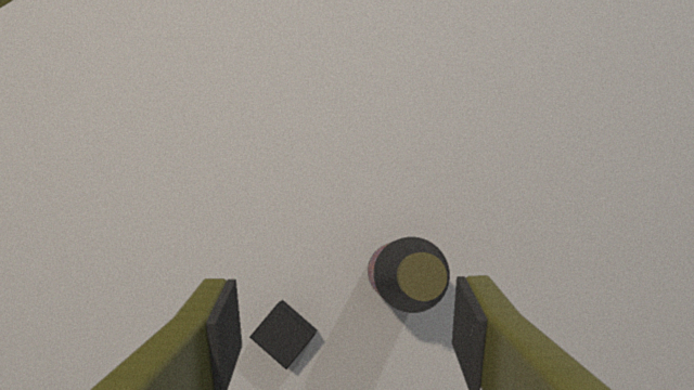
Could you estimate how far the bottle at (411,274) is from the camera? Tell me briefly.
Close to 28.5 centimetres.
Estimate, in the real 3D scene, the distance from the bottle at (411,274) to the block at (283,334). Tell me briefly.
About 16.0 centimetres.
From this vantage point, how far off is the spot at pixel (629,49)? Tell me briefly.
It's roughly 46.7 centimetres from the lens.
